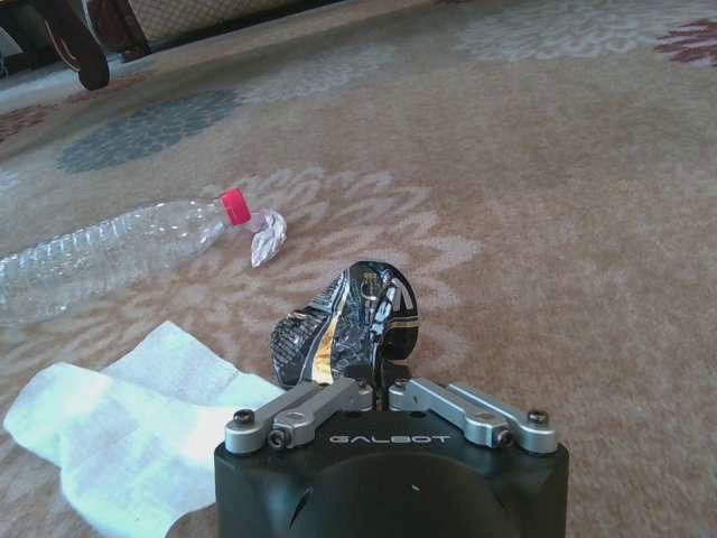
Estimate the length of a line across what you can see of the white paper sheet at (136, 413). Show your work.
Real span ~ 12.1 cm
Edges: (77, 511), (186, 333)
Span in pixels = sqrt((186 - 77)**2 + (511 - 333)**2) = 209 px
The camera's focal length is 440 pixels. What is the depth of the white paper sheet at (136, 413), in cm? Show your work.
Distance = focal length * real span / span in pixels = 440 * 12.1 / 209 = 25.5 cm
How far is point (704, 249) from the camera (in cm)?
26.6
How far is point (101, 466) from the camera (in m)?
0.23
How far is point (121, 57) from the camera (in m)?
1.82
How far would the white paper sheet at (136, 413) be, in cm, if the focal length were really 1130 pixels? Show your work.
Distance = focal length * real span / span in pixels = 1130 * 12.1 / 209 = 65.4 cm
